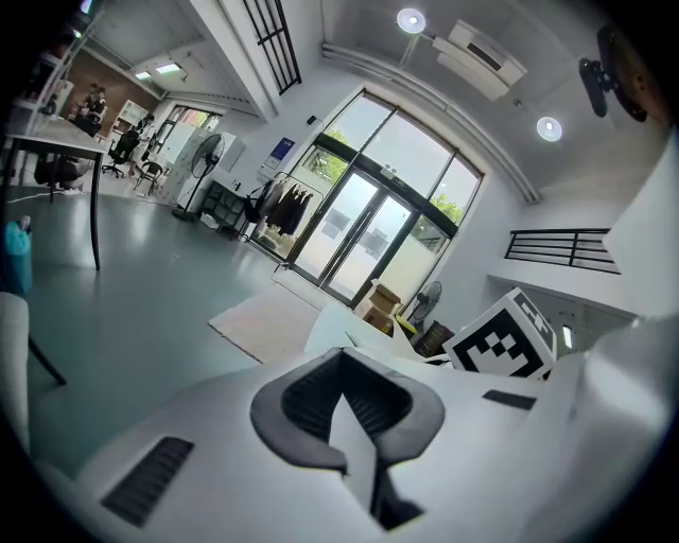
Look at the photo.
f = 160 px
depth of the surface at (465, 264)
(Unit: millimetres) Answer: 2817 mm
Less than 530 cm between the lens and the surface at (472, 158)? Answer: Yes
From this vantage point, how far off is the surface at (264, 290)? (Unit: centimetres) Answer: 182 cm
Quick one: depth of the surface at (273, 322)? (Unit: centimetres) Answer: 138 cm
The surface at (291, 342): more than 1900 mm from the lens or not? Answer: No
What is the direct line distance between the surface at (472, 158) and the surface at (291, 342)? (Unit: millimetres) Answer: 5021 mm
